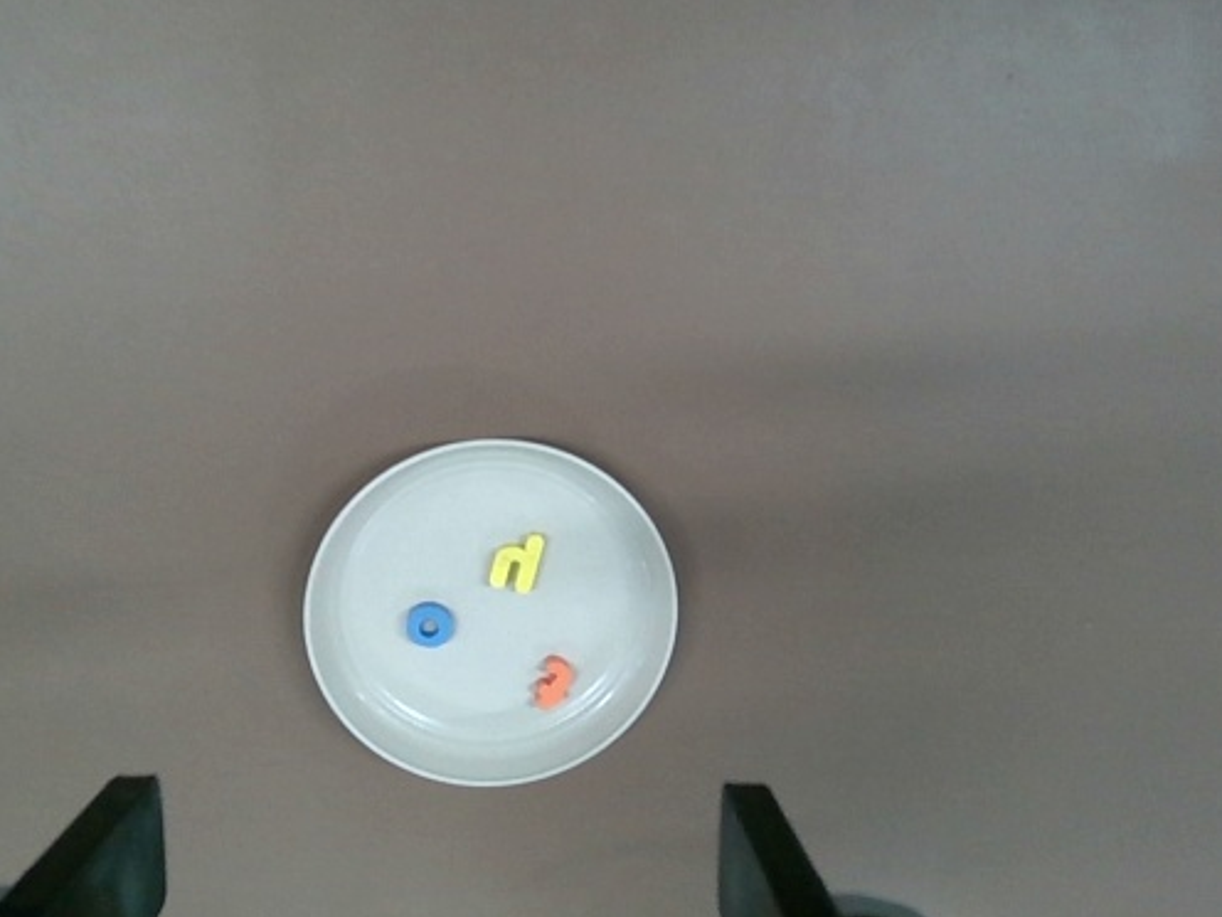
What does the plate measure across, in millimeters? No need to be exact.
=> About 198 millimeters
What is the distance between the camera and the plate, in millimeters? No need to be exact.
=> About 523 millimeters
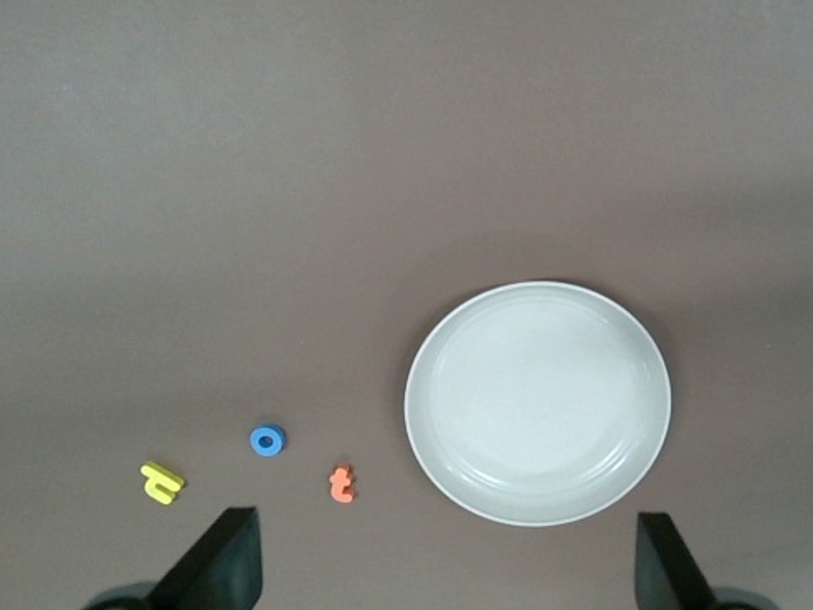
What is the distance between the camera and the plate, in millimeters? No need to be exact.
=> About 495 millimeters
